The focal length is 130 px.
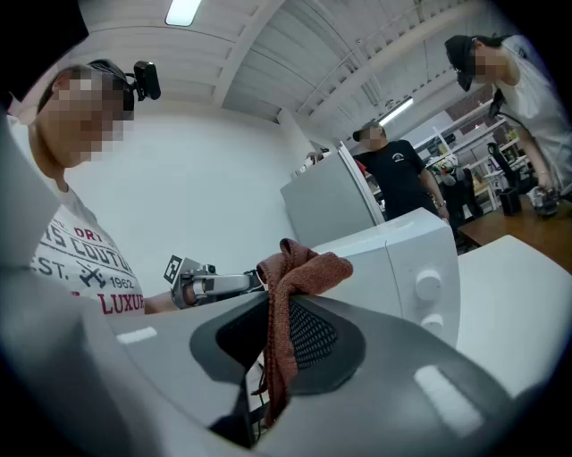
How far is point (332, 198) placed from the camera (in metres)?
0.793

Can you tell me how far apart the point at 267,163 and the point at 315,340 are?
1.385 m

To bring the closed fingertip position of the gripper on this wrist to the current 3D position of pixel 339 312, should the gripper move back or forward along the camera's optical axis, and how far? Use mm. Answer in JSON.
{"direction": "back", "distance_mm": 36}

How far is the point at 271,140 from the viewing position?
1.440 m

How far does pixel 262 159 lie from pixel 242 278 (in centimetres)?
128.0

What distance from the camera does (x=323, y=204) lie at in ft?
2.735

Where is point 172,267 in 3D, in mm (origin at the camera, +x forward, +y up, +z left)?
(211, -79, 214)

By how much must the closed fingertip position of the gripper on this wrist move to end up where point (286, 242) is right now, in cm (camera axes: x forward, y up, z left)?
(1.8, 3.8, -0.9)

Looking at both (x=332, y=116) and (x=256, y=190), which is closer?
(x=256, y=190)

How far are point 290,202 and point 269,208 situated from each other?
0.636 ft

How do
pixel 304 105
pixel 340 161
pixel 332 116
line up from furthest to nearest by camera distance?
pixel 332 116 → pixel 304 105 → pixel 340 161

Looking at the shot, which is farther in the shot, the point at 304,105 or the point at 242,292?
the point at 304,105

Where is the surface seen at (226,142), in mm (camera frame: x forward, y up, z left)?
(1057, 767, 523)

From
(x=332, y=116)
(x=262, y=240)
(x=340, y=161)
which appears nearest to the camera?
(x=340, y=161)

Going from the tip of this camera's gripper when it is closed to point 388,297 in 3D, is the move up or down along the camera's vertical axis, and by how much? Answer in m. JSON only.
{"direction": "down", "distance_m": 0.062}

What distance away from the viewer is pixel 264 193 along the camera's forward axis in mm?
1100

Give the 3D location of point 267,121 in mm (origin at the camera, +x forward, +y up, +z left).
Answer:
(1584, 1449, 228)

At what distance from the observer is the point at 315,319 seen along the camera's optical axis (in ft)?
0.235

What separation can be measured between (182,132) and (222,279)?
131.2cm

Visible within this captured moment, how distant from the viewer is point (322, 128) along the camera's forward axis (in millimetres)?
2161

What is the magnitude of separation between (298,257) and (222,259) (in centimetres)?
74.8

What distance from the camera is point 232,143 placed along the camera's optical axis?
43.12 inches

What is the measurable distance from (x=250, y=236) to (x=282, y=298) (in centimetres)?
83.4

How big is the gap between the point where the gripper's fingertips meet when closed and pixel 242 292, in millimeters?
122

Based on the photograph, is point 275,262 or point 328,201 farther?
point 328,201

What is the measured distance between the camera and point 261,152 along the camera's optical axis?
1266 millimetres

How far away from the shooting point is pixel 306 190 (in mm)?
894
